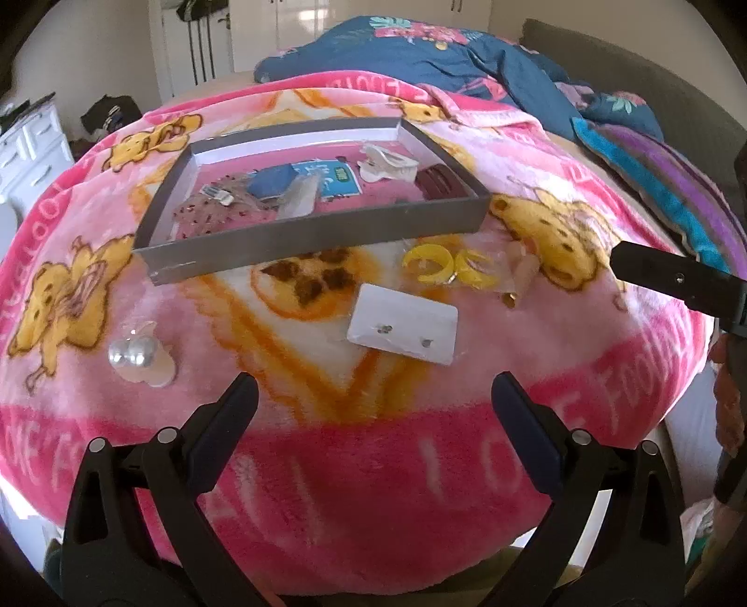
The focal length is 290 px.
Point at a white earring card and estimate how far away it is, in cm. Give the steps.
Location: (403, 329)
Edges: (352, 311), (455, 336)
Apparent span = √((455 - 352)² + (336 - 311)²) = 106 px
Physical span ≈ 6.5 cm
Distance = focal length · physical span / apparent span = 290 · 6.5 / 106 = 17.8 cm
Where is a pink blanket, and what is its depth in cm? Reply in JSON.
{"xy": [373, 467], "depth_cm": 12.9}
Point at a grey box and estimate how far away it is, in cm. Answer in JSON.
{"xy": [322, 240], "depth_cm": 21.2}
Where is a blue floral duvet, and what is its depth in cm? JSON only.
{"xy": [420, 56], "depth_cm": 46.1}
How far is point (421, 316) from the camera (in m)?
0.174
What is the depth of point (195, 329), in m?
0.167
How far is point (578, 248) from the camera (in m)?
0.249
